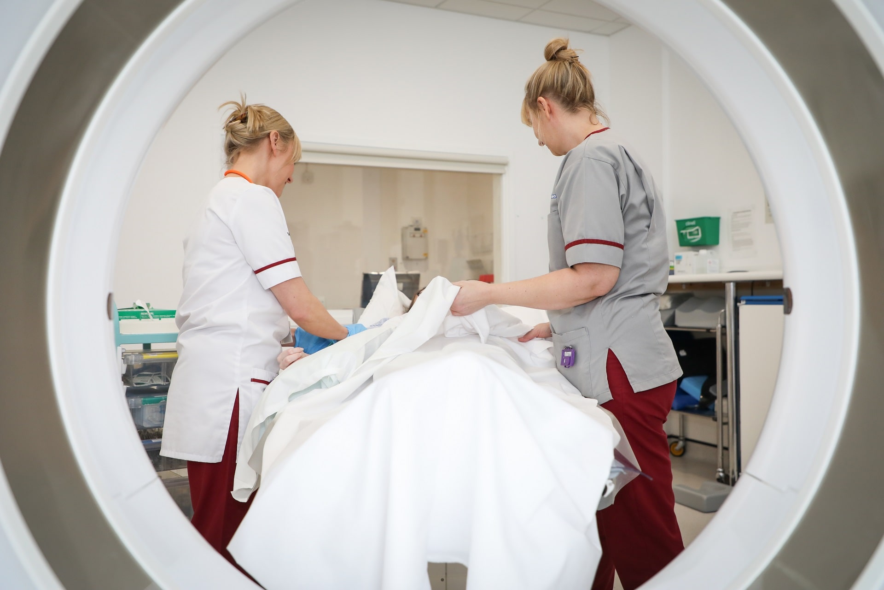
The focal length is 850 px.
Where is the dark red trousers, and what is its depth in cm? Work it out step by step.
Position in the image: (218, 492)
Edges: (216, 549), (237, 392)
Apparent size = sqrt((237 - 216)^2 + (549 - 392)^2) = 158 px
Real size: about 39.6 cm
Depth = focal length * real size / apparent size = 850 * 39.6 / 158 = 213.0 cm
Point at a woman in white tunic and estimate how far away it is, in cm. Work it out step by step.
Position in the image: (235, 313)
Edges: (203, 536), (267, 108)
Apparent size = sqrt((267 - 203)^2 + (536 - 108)^2) = 433 px
Real size: about 107.8 cm
Depth = focal length * real size / apparent size = 850 * 107.8 / 433 = 211.6 cm
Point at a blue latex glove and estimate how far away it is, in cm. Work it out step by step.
Position in the image: (321, 342)
Edges: (294, 344), (364, 329)
Apparent size = sqrt((364 - 294)^2 + (344 - 329)^2) = 72 px
Real size: about 19.5 cm
Depth = focal length * real size / apparent size = 850 * 19.5 / 72 = 230.2 cm
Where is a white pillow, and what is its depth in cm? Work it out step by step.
Position in the image: (386, 301)
Edges: (366, 327), (395, 271)
Apparent size = sqrt((395 - 366)^2 + (327 - 271)^2) = 63 px
Real size: about 18.0 cm
Depth = focal length * real size / apparent size = 850 * 18.0 / 63 = 242.9 cm
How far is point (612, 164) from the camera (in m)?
1.967
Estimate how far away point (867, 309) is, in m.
1.461
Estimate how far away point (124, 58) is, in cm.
137.5
